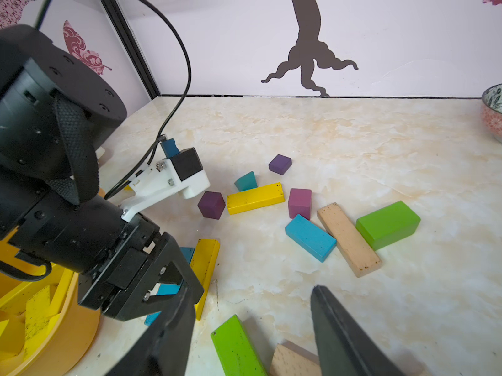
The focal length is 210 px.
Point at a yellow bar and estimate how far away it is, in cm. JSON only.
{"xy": [263, 196], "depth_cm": 33.0}
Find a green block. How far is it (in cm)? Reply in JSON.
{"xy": [390, 223], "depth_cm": 24.4}
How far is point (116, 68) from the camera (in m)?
0.706
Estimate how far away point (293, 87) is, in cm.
59.4
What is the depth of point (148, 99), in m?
0.820
